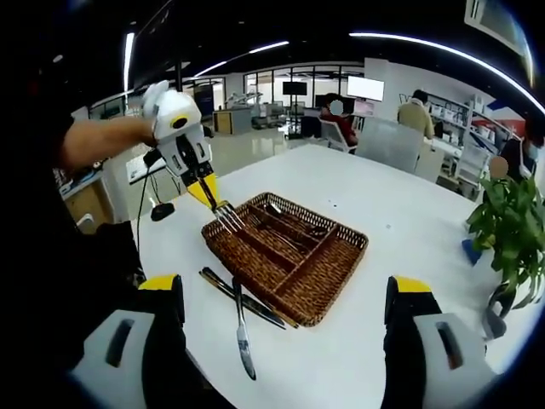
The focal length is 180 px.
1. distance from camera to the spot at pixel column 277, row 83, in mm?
5972
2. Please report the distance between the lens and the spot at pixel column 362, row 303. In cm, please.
30.6
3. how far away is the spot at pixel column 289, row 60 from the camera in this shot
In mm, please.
5266
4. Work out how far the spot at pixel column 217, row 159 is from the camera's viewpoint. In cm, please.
346.8
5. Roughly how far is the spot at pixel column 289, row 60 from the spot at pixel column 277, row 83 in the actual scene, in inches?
42.9
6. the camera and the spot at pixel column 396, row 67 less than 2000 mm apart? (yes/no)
no
